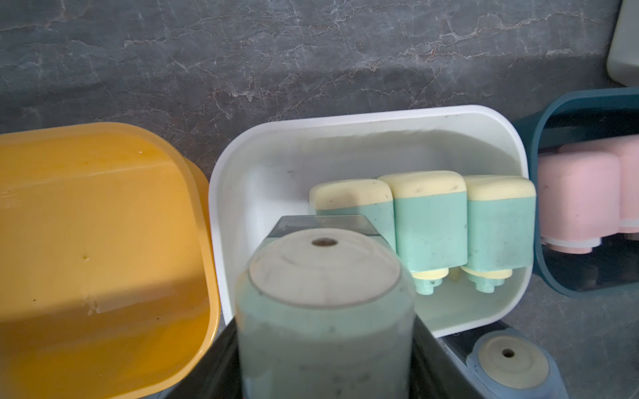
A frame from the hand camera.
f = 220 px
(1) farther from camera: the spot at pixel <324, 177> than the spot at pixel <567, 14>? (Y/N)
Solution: N
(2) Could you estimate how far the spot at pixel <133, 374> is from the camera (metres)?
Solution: The spot at pixel <133, 374> appears at a camera distance of 0.153 metres.
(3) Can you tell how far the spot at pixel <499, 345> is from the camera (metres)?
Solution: As far as I can tell, the spot at pixel <499, 345> is 0.195 metres from the camera.
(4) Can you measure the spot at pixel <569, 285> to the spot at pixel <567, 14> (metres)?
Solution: Between the spot at pixel <569, 285> and the spot at pixel <567, 14>, the distance is 0.285 metres.
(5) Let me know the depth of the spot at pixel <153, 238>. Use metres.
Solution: Along the camera's viewing axis, the spot at pixel <153, 238> is 0.197 metres out.
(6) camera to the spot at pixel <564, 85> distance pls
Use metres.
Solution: In camera coordinates, the spot at pixel <564, 85> has a depth of 0.259 metres.
